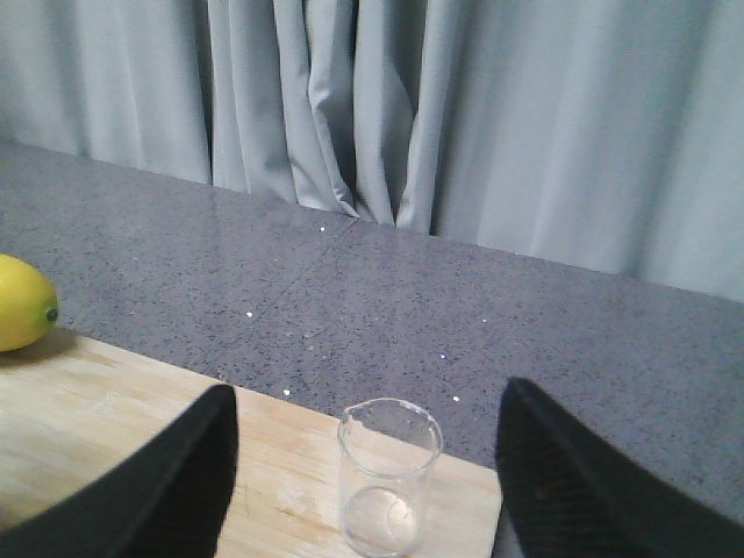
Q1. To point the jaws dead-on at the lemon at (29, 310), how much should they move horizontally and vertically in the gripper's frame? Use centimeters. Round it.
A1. left 21, down 8

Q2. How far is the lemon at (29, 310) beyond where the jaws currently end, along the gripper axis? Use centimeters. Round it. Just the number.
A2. 23

